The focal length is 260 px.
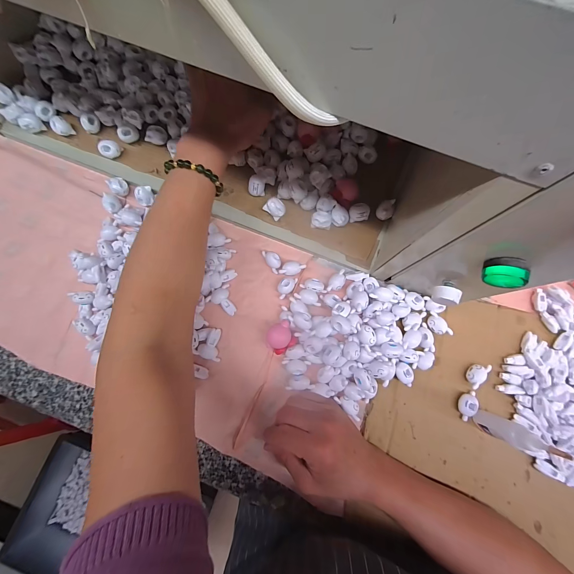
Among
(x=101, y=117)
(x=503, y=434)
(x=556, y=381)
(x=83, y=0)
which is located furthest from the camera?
(x=101, y=117)

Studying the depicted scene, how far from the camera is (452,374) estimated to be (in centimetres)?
31.6

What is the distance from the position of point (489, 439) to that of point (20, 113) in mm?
731

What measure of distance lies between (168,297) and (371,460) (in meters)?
0.255

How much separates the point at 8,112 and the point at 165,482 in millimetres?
510

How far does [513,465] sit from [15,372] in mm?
599

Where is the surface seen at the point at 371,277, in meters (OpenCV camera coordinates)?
(0.106, -0.012, 0.327)

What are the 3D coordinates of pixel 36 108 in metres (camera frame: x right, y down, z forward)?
(-0.347, -0.247, 0.360)

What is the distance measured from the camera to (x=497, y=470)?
0.300 meters

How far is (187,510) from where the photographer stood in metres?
0.156

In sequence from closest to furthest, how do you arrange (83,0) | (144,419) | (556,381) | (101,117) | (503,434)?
(83,0) < (144,419) < (503,434) < (556,381) < (101,117)

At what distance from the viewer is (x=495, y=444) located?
30.2cm

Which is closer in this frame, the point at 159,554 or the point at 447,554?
the point at 159,554

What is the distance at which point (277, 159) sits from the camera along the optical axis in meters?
0.342

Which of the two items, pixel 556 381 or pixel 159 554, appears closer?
pixel 159 554

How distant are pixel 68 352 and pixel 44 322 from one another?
4.6 cm

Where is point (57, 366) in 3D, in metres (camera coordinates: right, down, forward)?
(-0.276, 0.096, 0.312)

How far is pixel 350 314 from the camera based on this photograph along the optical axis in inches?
11.92

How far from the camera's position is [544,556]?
9.91 inches

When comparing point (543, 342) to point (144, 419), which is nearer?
point (144, 419)

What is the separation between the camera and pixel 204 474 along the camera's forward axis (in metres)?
0.296

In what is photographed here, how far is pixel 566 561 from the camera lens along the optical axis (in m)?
0.287

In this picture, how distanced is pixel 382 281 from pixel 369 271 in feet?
0.076
